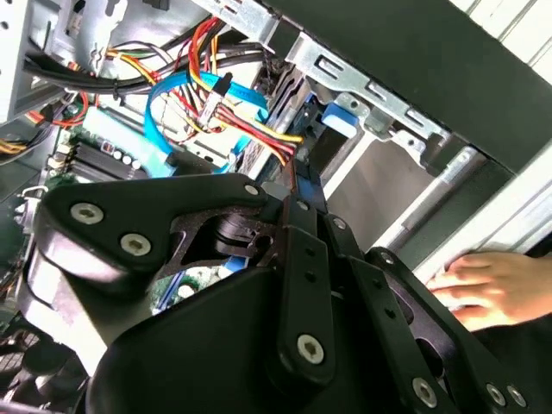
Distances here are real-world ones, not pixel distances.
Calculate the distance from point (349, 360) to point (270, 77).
234 mm
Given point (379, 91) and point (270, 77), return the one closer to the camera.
point (379, 91)
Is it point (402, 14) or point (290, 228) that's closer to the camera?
point (290, 228)
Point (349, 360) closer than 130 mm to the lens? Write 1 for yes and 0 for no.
1
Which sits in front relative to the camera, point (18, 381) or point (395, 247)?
point (395, 247)
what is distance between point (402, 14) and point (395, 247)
113 mm
